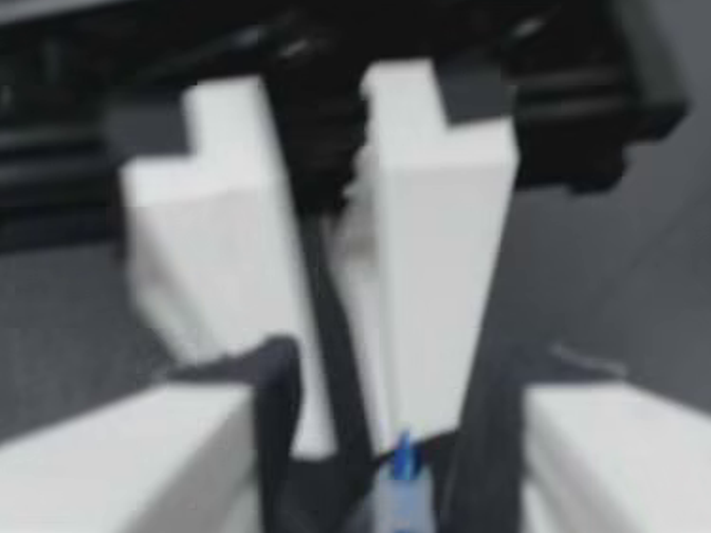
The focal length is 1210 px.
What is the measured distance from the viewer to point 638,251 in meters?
0.39

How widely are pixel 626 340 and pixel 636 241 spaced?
3.9 cm

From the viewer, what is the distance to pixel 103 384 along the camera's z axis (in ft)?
1.17

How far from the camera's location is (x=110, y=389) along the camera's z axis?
14.06 inches

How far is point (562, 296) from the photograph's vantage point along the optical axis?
0.38m

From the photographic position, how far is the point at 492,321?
376 millimetres

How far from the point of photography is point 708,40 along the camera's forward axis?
0.46m

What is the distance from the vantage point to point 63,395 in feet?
1.17

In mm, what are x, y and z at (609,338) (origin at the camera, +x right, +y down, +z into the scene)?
(78, 22, 372)

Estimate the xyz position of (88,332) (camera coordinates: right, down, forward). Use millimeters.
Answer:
(-81, 20, 369)

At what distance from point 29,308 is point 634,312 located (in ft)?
0.62

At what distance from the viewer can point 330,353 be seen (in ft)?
1.21

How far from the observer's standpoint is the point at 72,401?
1.164ft

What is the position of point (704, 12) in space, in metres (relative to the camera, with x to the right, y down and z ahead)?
(0.135, -0.098, 0.469)

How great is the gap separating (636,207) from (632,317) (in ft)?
0.15
